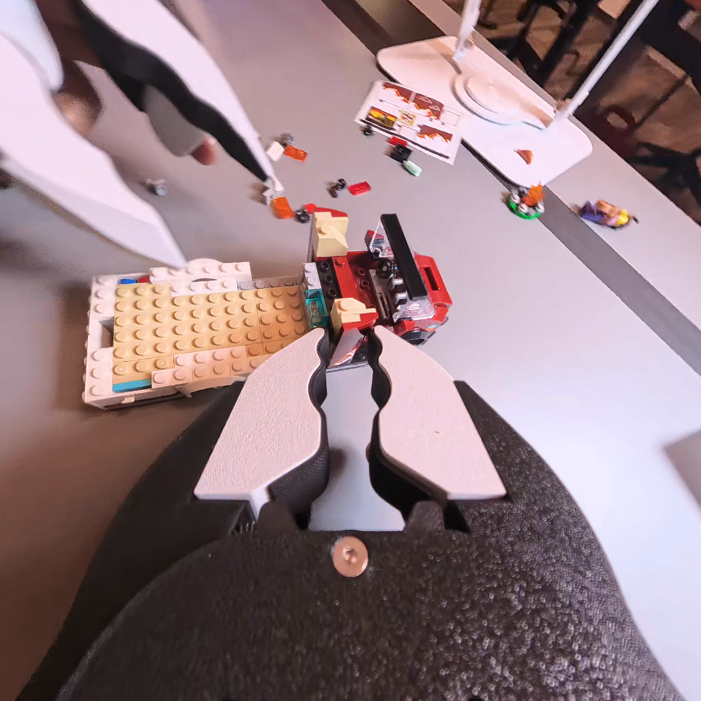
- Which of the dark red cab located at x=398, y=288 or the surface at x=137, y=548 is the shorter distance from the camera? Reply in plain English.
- That would be the surface at x=137, y=548.
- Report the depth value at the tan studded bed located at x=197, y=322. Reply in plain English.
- I'd say 14.6cm.
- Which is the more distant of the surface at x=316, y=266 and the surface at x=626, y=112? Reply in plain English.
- The surface at x=626, y=112, I'd say.
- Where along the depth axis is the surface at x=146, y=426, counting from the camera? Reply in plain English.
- It's about 14.1cm away.
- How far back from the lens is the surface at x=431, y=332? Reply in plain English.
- The camera is 16.1cm from the surface at x=431, y=332.
